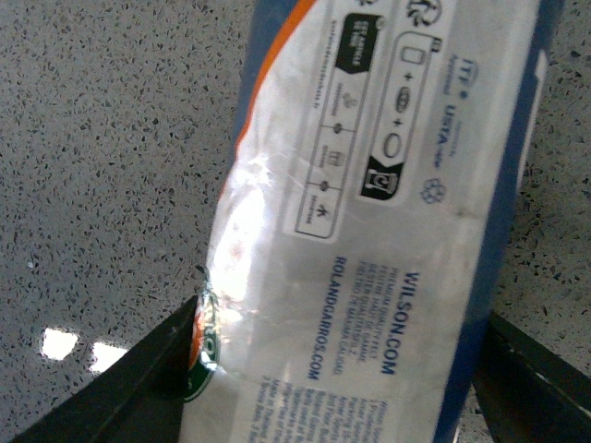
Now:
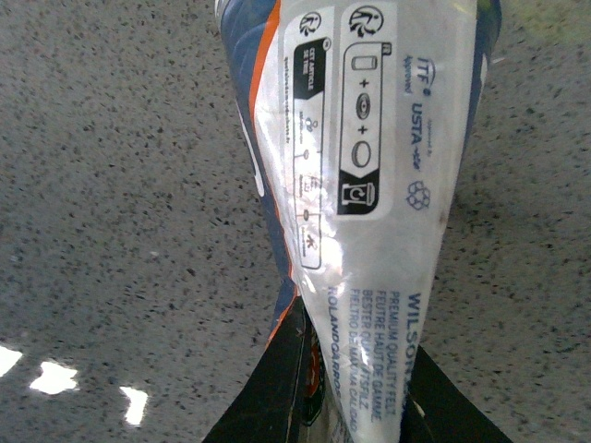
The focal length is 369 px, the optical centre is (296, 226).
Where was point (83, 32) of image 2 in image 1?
[69, 25]
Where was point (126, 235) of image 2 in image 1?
[132, 235]
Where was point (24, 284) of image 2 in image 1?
[42, 290]
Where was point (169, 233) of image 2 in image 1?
[174, 230]
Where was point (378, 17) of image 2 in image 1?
moved
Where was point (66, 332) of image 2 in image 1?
[85, 335]
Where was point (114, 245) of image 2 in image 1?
[121, 246]
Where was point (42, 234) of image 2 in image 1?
[54, 239]
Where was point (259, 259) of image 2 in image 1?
hidden
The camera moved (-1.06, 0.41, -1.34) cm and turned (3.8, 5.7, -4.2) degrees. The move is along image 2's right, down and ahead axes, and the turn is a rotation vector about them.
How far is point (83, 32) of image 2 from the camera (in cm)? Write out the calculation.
In image 1: (69, 25)
Lens distortion: small
Corrected for the turn = (69, 25) rotated by (-3.8, -5.7, 4.2) degrees = (40, 26)
Shift in x = 40 - 83 = -43 px
Pixels from centre = 40 - 296 = -256 px
Depth = (focal length × move right - pixels from centre × move ahead) / shift = (369 × (-1.06) - (-256) × (-1.34)) / (-43) = (-391.14 - 343.04) / (-43) = -734.18 / (-43) = 17.1 cm
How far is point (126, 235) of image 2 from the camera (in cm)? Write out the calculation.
In image 1: (132, 235)
Lens distortion: small
Corrected for the turn = (132, 235) rotated by (-3.8, -5.7, 4.2) degrees = (84, 247)
Shift in x = 84 - 126 = -42 px
Pixels from centre = 84 - 296 = -212 px
Depth = (focal length × move right - pixels from centre × move ahead) / shift = (369 × (-1.06) - (-212) × (-1.34)) / (-42) = (-391.14 - 284.08) / (-42) = -675.22 / (-42) = 16.1 cm
